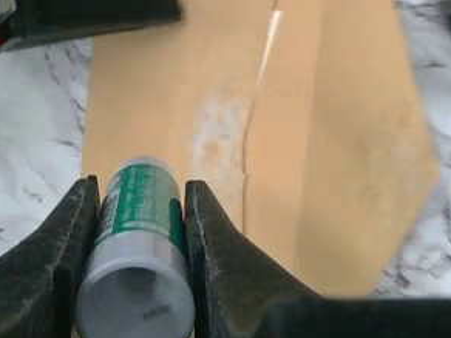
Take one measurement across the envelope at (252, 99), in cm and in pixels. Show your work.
Real size ≈ 15.7 cm
Endpoints: (89, 94), (421, 106)
Size in the image = √((421 − 89)² + (106 − 94)²) = 332 px
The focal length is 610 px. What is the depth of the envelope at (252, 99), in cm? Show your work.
Distance from the camera = focal length × real size ÷ size in the image = 610 × 15.7 ÷ 332 = 28.8 cm
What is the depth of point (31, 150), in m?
0.322
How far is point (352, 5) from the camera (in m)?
0.269
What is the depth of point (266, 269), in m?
0.089
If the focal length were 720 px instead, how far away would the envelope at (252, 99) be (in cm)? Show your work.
Distance from the camera = focal length × real size ÷ size in the image = 720 × 15.7 ÷ 332 = 34.0 cm
